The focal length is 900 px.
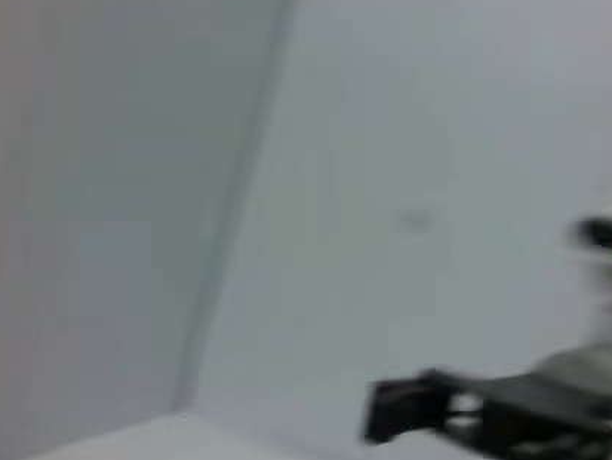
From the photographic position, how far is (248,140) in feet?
3.260

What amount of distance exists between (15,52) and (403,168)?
0.470 metres

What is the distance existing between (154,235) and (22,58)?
277 mm

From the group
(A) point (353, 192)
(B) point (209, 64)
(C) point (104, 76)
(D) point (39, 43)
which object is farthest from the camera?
(A) point (353, 192)

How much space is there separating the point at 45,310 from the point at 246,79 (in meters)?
0.358

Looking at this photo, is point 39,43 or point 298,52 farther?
point 298,52

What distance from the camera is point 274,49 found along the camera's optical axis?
99.3 centimetres

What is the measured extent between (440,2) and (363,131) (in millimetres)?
155

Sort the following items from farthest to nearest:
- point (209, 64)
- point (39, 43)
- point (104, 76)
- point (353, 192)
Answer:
1. point (353, 192)
2. point (209, 64)
3. point (104, 76)
4. point (39, 43)

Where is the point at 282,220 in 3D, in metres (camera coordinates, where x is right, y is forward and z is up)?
(-0.026, 0.993, 0.011)

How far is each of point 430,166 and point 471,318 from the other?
160 millimetres

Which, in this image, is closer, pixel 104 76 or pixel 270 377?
pixel 104 76

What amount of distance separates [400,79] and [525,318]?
0.276m

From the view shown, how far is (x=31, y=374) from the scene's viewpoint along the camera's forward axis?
28.23 inches

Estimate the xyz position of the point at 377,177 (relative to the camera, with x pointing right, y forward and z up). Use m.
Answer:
(0.075, 0.965, 0.056)

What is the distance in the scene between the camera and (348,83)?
3.214ft

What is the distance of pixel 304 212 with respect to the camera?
98.6 centimetres

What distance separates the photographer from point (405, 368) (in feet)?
3.103

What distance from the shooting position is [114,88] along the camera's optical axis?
0.723 metres

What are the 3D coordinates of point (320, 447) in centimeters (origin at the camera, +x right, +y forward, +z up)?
(1.5, 96.5, -22.9)

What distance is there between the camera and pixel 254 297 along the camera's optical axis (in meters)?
0.997

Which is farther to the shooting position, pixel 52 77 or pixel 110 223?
pixel 110 223

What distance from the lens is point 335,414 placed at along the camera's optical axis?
0.963 metres
